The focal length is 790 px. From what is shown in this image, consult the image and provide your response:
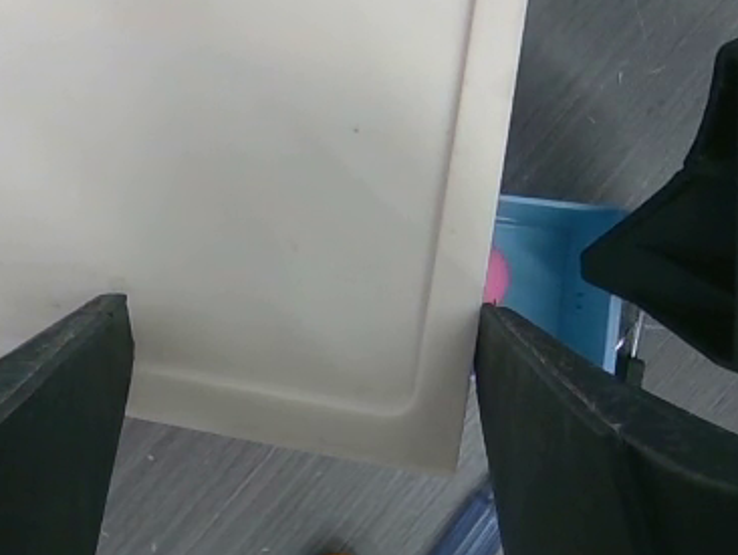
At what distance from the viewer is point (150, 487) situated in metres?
0.38

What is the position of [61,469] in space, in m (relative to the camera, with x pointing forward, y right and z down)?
(0.106, -0.042, 0.026)

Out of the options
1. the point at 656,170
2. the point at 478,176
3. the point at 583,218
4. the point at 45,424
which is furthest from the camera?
the point at 656,170

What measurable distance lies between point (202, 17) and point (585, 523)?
0.364 feet

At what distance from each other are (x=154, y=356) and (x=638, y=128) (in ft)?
1.01

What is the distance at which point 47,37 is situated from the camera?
0.486ft

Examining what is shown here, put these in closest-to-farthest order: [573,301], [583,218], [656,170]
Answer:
1. [583,218]
2. [573,301]
3. [656,170]

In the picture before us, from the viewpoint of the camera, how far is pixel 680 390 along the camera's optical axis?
1.261 feet

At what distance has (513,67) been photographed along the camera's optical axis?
14.5 centimetres

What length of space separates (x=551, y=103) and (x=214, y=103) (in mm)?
273

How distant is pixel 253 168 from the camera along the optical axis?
0.15m

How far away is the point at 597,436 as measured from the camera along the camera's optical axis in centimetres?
8.8

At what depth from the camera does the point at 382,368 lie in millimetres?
146

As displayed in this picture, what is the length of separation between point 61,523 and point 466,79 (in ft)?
0.33

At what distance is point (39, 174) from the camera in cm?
14.8

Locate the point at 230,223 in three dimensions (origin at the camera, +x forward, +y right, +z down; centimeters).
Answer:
(14.7, -2.6, -1.0)

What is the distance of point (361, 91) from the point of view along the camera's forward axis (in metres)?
0.15

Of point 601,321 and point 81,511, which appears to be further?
point 601,321

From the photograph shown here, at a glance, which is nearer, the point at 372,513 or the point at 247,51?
the point at 247,51

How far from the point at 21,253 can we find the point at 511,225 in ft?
0.84

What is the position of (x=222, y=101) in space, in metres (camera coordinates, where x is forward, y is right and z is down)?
(0.148, -0.028, -0.033)

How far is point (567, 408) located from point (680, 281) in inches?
7.47

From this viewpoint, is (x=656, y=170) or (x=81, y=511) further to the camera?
(x=656, y=170)
